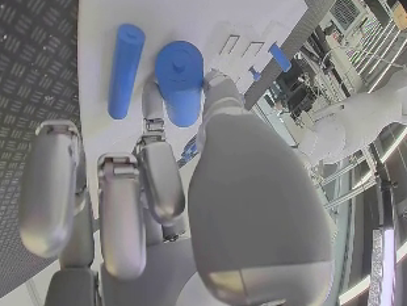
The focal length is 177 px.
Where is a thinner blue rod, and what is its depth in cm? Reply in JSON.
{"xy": [124, 71], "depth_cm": 8.7}
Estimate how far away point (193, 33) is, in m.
0.125
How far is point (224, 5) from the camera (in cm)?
12.3
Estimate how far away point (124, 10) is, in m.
0.077
